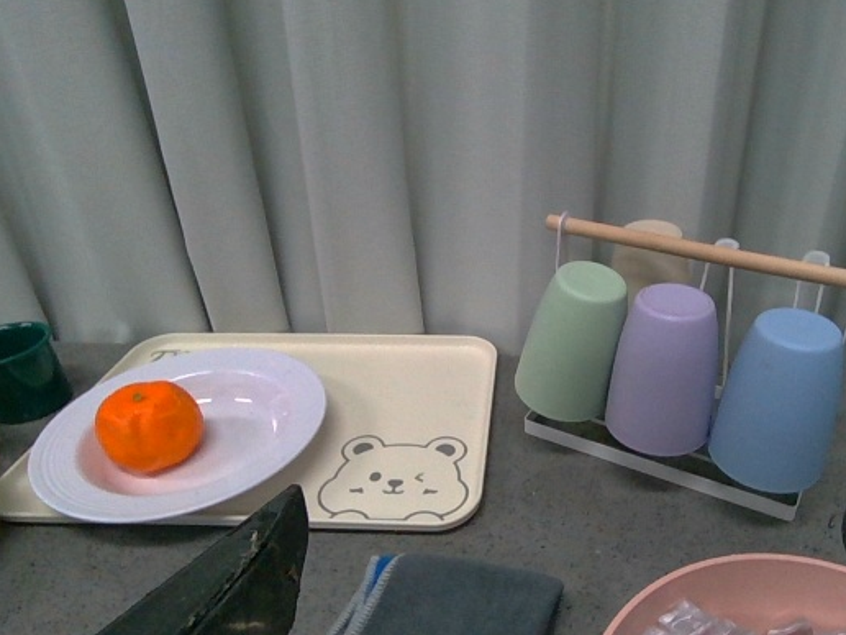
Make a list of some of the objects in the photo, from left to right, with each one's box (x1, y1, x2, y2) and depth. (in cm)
white plate: [28, 348, 326, 523]; 60.2 cm
orange fruit: [93, 381, 205, 474]; 50.2 cm
green plastic cup: [515, 261, 628, 422]; 47.8 cm
purple cup: [605, 282, 718, 456]; 44.2 cm
clear ice cube: [657, 599, 712, 633]; 31.6 cm
blue cup: [708, 308, 844, 494]; 41.3 cm

